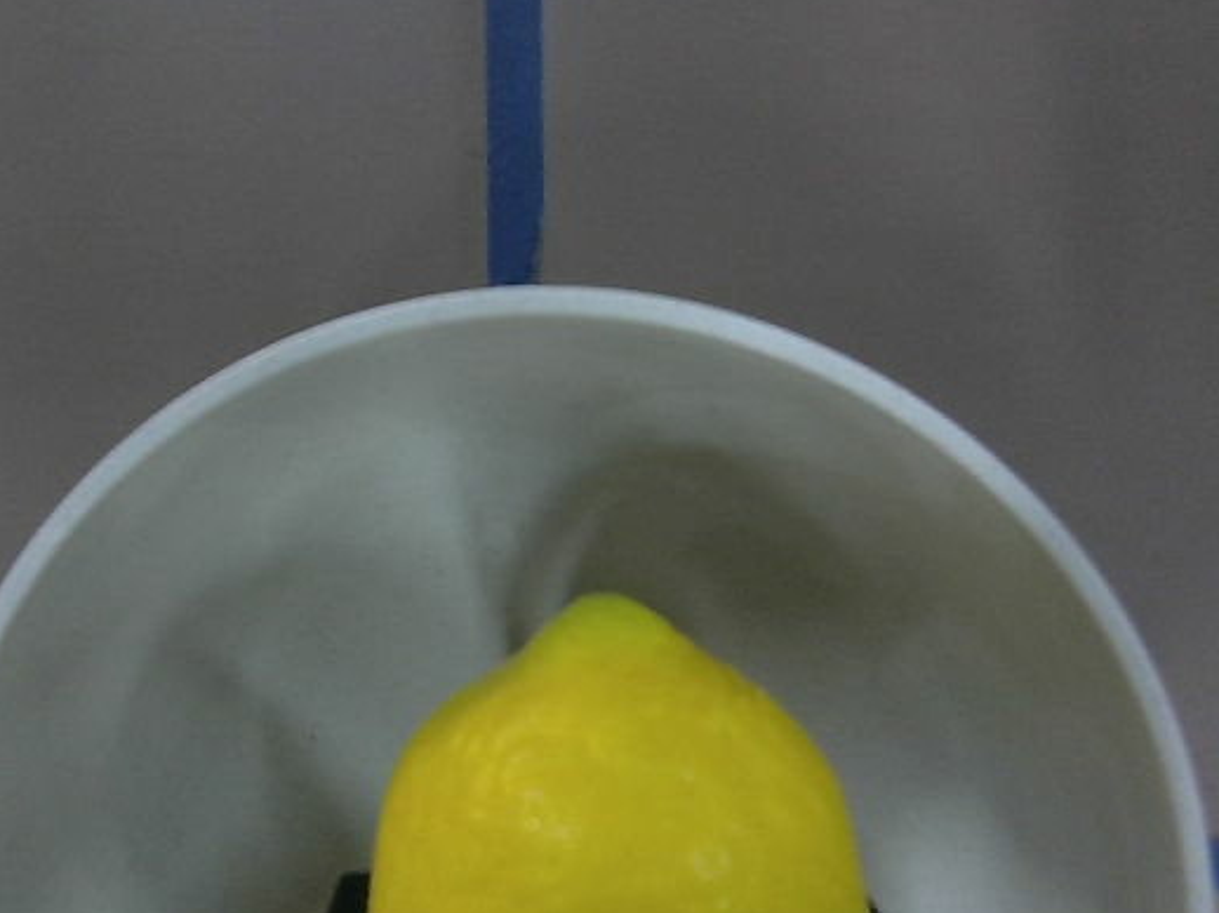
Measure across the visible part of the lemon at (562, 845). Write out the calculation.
Real size ≈ 5.6 cm
Opposite edges: (377, 845), (855, 845)
Size in pixels = 855 - 377 = 478 px
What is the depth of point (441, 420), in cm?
15.5
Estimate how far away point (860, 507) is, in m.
0.157
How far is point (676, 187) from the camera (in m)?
0.190
